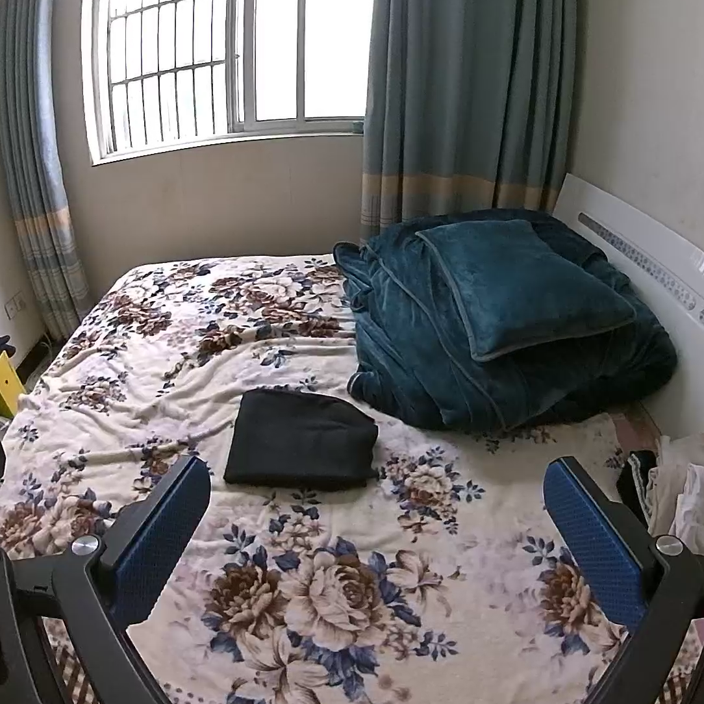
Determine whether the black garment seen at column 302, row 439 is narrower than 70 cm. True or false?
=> true
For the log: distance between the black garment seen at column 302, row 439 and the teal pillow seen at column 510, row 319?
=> about 50.5 cm
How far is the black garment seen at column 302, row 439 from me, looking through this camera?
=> about 81.5 cm
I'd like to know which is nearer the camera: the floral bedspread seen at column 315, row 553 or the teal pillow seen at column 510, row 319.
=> the floral bedspread
